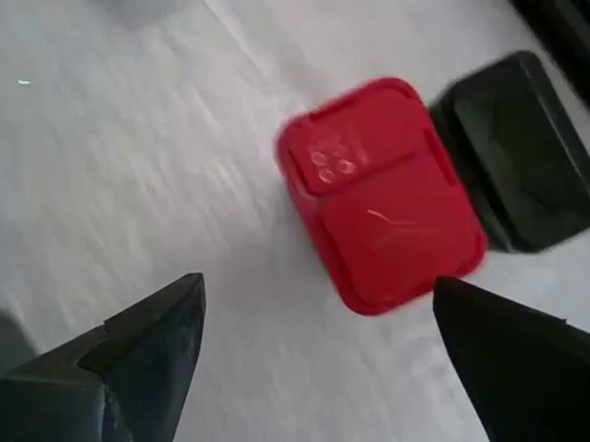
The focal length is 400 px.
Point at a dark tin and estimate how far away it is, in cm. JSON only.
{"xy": [519, 146], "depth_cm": 11.5}
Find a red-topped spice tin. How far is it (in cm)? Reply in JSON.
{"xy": [385, 195], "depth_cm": 11.8}
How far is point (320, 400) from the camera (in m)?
0.198
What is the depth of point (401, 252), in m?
0.117
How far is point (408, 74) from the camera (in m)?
0.202
